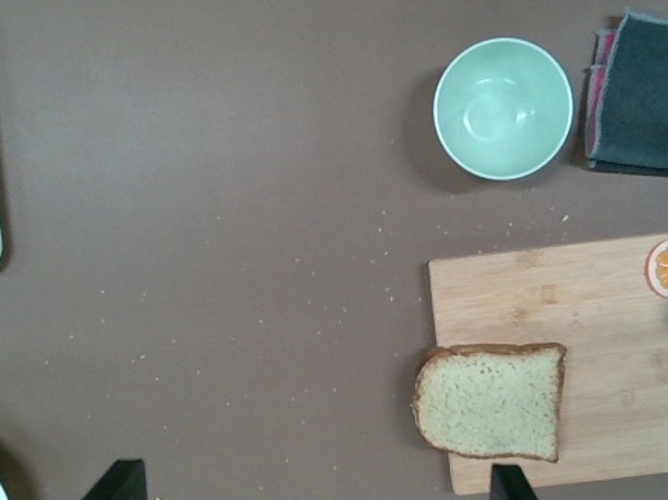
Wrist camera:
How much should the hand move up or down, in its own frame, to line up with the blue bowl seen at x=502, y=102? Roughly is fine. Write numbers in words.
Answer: up by sixteen centimetres
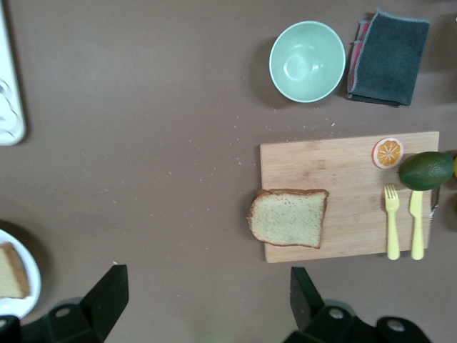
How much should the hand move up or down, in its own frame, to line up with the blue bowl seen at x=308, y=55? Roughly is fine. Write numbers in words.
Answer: up by twenty-two centimetres
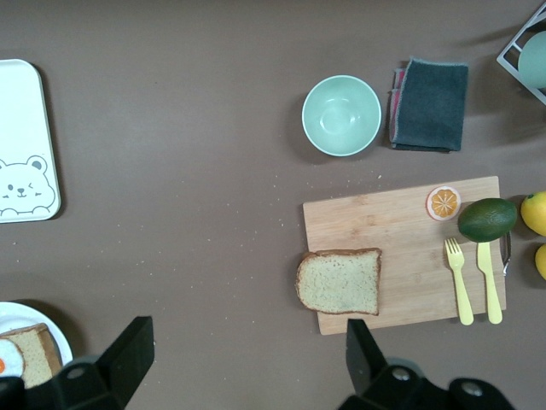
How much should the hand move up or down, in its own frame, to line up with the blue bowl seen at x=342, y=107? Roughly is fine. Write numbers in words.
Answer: up by seventeen centimetres
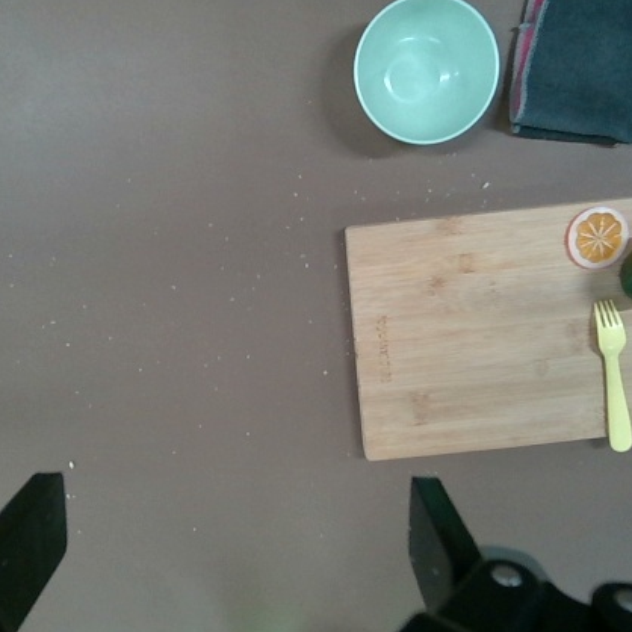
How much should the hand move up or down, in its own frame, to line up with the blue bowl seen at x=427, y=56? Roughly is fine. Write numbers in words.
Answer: up by twenty-one centimetres
